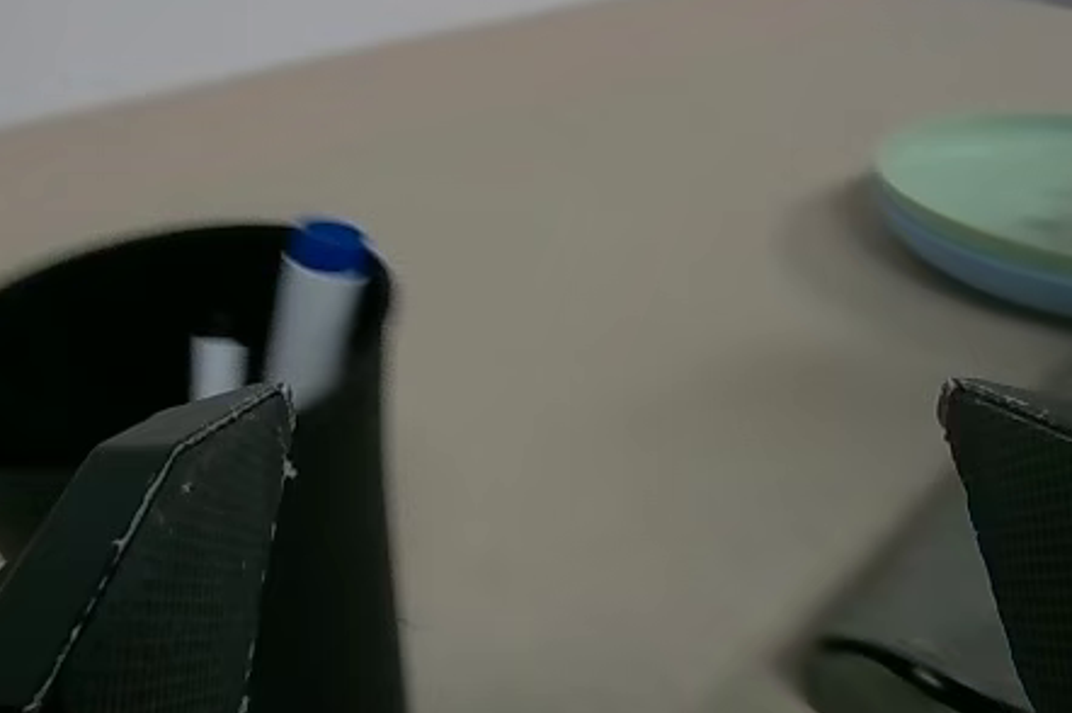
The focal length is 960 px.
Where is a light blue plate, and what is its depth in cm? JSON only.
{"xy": [1058, 292], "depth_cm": 34.2}
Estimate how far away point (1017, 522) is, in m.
0.089
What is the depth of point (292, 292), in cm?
17.7
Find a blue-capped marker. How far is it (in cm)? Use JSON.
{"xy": [326, 255], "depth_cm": 17.6}
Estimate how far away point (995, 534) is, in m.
0.094
